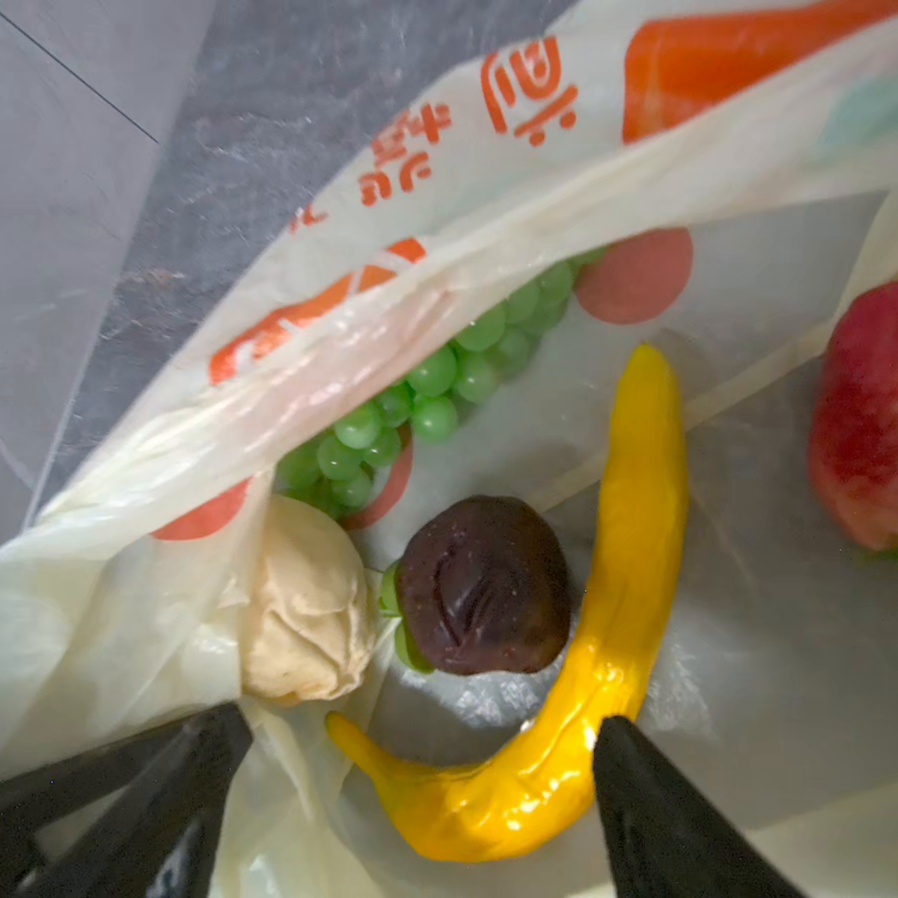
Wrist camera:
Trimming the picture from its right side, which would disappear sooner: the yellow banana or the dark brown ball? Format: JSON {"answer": "the yellow banana"}
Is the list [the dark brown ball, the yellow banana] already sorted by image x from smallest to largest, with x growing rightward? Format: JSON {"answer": "yes"}
